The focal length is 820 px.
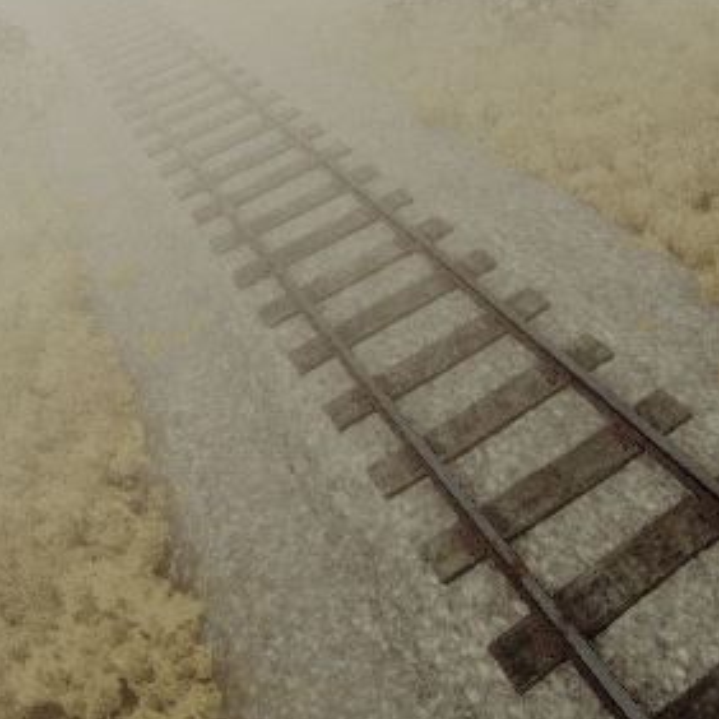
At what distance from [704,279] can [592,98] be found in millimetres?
5233

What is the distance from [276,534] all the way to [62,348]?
5276mm

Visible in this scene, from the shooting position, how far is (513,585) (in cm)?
606

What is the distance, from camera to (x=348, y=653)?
252 inches

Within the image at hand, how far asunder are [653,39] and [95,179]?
32.1ft

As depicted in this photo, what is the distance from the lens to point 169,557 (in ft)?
27.0

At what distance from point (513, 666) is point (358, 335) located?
162 inches

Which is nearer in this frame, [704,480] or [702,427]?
[704,480]

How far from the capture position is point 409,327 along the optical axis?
8.74m

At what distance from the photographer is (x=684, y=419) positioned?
662cm

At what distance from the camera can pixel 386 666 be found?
6.22m

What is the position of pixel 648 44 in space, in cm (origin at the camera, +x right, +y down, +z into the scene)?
(469, -510, 1228)

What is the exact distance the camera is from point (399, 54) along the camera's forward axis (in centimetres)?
1539

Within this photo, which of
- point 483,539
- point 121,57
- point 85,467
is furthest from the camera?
point 121,57

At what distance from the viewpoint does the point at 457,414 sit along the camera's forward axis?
24.7ft

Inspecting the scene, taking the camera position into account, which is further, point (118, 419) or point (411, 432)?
point (118, 419)

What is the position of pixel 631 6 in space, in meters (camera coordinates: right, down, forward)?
(4.96, -6.45, 13.85)

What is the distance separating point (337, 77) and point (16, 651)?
429 inches

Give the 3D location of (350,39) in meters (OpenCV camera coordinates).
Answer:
(-0.12, -6.42, 15.99)

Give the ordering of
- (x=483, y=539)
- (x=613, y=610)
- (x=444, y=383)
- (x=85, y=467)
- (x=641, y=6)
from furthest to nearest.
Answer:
(x=641, y=6), (x=85, y=467), (x=444, y=383), (x=483, y=539), (x=613, y=610)

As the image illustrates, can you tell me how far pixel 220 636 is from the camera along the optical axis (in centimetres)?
712

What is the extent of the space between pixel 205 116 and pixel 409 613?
36.8ft

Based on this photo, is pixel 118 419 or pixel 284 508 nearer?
pixel 284 508
